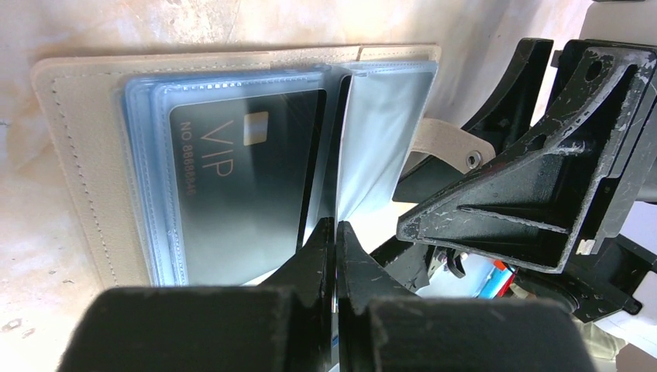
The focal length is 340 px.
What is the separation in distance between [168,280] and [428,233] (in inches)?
4.86

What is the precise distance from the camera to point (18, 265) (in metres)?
0.093

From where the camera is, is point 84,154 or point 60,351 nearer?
point 84,154

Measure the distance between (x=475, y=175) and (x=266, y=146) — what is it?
0.099 m

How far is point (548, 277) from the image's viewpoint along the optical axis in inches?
12.52

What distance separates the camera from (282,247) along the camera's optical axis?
0.168 metres

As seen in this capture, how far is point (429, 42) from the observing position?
162 millimetres

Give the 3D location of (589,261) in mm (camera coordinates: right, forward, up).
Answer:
(235, 303, -69)

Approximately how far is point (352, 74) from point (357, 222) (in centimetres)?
9.6

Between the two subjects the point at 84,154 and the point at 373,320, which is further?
the point at 84,154

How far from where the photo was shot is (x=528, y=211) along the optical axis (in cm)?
16.1

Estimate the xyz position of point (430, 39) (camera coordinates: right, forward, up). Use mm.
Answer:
(47, 161, 71)

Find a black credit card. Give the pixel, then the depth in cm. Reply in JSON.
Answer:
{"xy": [241, 178], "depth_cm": 12.7}

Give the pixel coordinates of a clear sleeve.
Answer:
(145, 155)

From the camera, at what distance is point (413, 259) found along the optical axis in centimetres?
33.0

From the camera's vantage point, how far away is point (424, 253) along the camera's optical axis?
0.343 meters

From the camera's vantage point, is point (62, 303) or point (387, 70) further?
point (387, 70)

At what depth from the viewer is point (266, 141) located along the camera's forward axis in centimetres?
12.5
